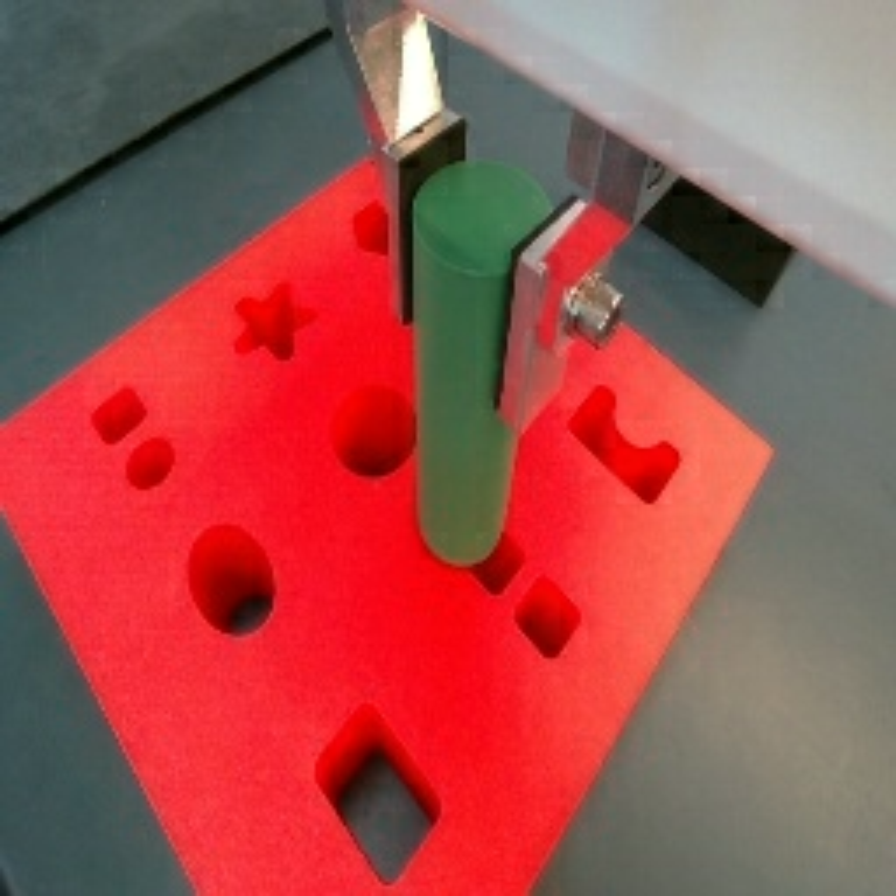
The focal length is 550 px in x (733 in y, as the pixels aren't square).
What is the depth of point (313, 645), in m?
0.18
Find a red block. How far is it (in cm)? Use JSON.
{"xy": [211, 512], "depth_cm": 20.2}
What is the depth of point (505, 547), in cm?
20.5
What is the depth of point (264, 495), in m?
0.21
